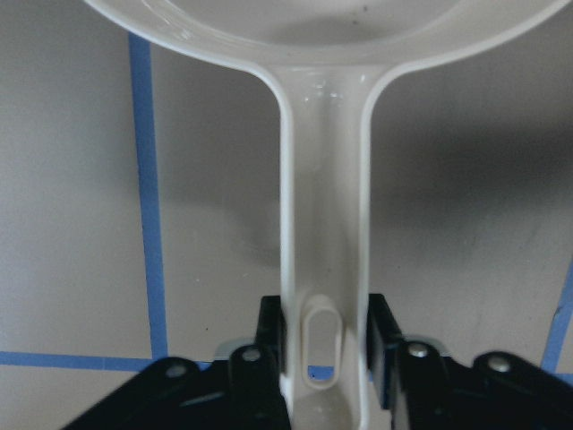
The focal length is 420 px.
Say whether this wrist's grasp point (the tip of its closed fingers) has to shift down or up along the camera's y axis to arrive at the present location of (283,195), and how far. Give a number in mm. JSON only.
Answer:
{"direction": "up", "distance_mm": 45}

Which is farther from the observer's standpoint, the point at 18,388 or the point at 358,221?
the point at 18,388

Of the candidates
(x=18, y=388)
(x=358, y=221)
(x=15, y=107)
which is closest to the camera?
(x=358, y=221)

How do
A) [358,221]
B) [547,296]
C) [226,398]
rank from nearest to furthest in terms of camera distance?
1. [226,398]
2. [358,221]
3. [547,296]

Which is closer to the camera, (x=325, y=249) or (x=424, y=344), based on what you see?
(x=424, y=344)

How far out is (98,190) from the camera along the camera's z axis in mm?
222

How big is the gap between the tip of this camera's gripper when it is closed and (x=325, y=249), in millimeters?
25

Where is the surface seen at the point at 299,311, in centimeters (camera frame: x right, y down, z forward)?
(0.2, 3.6, 15.4)

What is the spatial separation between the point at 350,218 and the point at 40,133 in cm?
16.6

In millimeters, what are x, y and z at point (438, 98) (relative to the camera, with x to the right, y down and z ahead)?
(71, -57, 206)

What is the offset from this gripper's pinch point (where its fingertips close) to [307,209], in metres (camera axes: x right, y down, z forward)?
(-0.006, -0.040, 0.001)

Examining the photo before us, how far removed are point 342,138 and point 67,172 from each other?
5.90 inches

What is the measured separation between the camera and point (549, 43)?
19.8cm

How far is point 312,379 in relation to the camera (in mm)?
156

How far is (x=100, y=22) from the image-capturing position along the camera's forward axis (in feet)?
0.64

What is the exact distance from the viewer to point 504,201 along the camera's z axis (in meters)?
0.22

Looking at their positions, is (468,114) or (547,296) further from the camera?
(547,296)

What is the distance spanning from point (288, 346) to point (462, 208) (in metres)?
0.13

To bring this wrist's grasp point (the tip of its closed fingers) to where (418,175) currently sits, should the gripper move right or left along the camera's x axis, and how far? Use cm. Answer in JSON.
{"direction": "right", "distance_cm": 5.4}

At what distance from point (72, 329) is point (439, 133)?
236 millimetres

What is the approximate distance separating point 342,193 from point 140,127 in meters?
0.12

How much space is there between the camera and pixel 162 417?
0.308ft

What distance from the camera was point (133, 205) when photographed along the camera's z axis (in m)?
0.23

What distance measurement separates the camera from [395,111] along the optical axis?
20.8 centimetres

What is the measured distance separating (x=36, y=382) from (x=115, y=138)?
0.17 meters

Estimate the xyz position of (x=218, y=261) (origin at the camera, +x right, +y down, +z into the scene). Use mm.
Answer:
(-42, 26, 235)

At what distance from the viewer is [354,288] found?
151 millimetres
